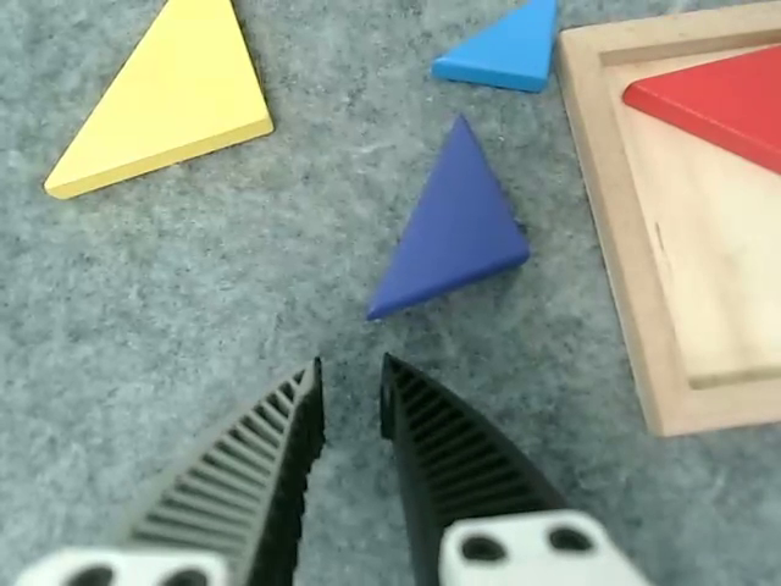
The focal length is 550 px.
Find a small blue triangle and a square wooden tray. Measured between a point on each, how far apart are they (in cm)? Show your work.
Small blue triangle: at (461, 237), depth ≈ 14.7 cm
Square wooden tray: at (687, 214), depth ≈ 14.9 cm
Offset in the image plane ≈ 6.1 cm
Depth offset = 14.9 - 14.7 = 0.2 cm
Total distance = √(offset in the image plane² + depth offset²) = √(6.1² + 0.2²) = 6.1 cm
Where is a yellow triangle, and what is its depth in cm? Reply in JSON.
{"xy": [183, 100], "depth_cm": 15.9}
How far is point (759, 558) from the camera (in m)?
0.133
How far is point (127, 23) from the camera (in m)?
0.176
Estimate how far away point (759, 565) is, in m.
0.132
